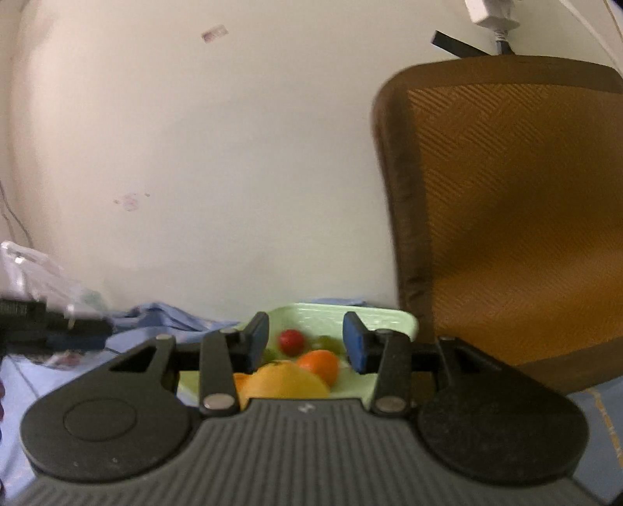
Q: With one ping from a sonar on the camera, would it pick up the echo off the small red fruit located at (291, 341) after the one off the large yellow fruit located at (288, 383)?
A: yes
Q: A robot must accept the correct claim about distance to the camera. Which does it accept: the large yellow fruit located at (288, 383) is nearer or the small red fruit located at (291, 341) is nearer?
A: the large yellow fruit is nearer
